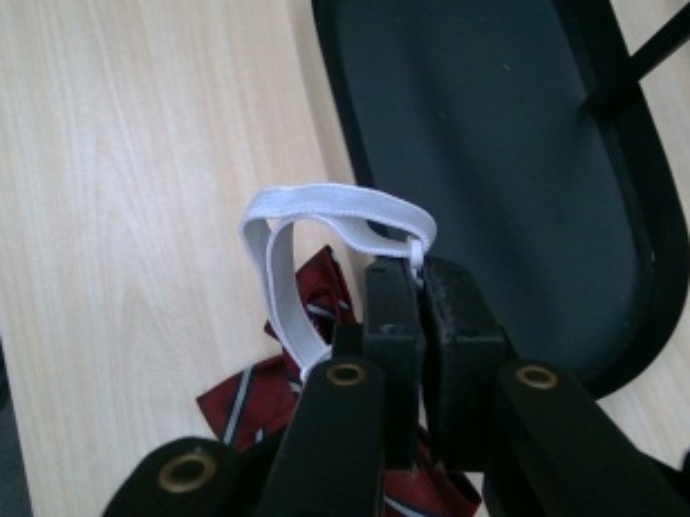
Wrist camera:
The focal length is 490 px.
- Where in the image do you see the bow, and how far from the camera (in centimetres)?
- 260,395, 25.2 cm
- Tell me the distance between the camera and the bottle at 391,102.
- I can't see the bottle here.
